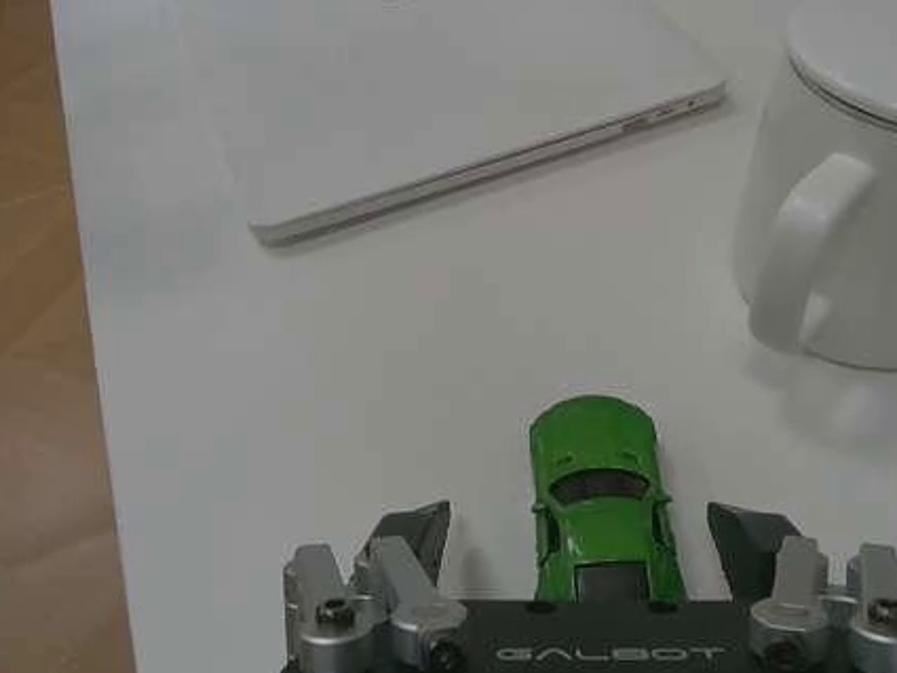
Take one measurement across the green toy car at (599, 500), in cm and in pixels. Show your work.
Real size: about 3.5 cm
Edge pixels: (535, 503), (668, 498)
Size in pixels = sqrt((668 - 535)^2 + (503 - 498)^2) = 133 px
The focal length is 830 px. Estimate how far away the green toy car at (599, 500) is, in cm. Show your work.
Depth = focal length * real size / size in pixels = 830 * 3.5 / 133 = 21.8 cm
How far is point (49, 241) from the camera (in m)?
1.500
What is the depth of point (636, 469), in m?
0.228
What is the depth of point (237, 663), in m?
0.217
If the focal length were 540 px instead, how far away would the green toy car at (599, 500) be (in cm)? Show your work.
Depth = focal length * real size / size in pixels = 540 * 3.5 / 133 = 14.2 cm
